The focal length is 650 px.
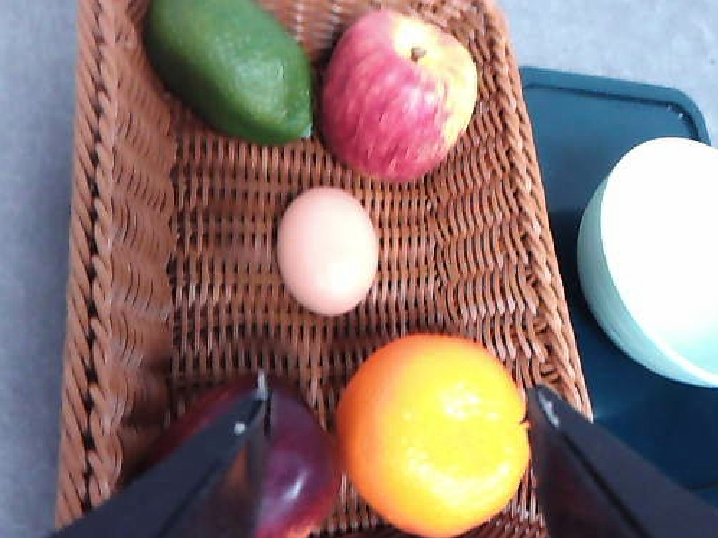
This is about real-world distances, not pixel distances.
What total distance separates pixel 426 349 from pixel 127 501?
0.18 metres

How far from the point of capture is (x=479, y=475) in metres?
0.24

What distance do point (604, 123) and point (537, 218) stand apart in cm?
16.2

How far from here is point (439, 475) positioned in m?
0.24

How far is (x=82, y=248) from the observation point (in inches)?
9.04

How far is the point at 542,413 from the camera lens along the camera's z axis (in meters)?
0.11

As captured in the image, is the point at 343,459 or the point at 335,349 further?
the point at 335,349

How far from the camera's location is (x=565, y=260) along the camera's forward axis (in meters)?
0.38

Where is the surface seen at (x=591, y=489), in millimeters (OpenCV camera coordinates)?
(33, 31, 91)

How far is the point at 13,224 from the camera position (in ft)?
0.94

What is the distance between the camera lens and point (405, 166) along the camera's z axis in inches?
11.93

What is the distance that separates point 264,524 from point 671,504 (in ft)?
0.53

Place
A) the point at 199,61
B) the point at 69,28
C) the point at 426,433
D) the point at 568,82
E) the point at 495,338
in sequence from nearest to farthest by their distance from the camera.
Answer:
the point at 426,433 < the point at 199,61 < the point at 495,338 < the point at 69,28 < the point at 568,82

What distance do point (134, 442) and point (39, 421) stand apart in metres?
0.06

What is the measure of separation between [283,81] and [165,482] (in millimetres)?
221

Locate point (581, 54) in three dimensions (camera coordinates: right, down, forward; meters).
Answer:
(0.154, -0.149, 0.440)

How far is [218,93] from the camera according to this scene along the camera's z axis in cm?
28.2

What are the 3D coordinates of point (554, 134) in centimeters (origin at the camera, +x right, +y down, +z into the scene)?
(12.3, -8.5, 40.3)

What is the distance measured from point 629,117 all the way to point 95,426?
0.37 metres

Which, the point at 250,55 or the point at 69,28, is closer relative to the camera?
the point at 250,55

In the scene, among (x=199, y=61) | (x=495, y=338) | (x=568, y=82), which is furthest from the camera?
(x=568, y=82)

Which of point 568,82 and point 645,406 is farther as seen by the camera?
point 568,82

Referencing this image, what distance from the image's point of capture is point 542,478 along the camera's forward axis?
114 mm
